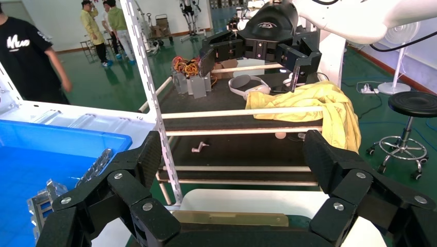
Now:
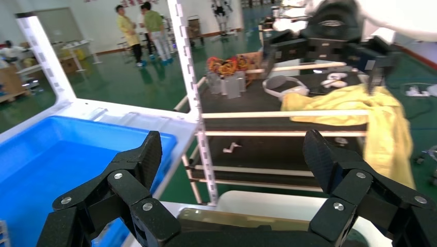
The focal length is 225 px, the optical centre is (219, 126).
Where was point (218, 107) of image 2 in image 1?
[184, 107]
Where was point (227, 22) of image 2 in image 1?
[196, 22]
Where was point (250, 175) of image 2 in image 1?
[217, 173]
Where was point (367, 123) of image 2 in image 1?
[322, 119]
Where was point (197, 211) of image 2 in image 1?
hidden
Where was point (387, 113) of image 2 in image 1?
[339, 109]
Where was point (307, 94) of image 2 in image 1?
[269, 92]
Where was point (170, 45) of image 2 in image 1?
hidden
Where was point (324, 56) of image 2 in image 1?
[259, 56]
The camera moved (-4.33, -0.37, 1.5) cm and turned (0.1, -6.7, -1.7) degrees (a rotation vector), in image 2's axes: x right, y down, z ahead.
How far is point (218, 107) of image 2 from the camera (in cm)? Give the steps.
In image 1: (184, 107)
Lens distortion: small
Without the rotation = (184, 107) rotated by (-0.1, 6.7, 1.7) degrees = (211, 107)
Shift in x = 211 - 218 = -7 px, too small to triangulate
Depth by eye ≈ 142.7 cm
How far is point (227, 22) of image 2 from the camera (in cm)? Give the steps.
In image 1: (196, 22)
Lens distortion: small
Without the rotation = (196, 22) rotated by (-0.1, 6.7, 1.7) degrees = (225, 23)
Shift in x = 225 - 227 = -2 px, too small to triangulate
Depth by eye ≈ 611.6 cm
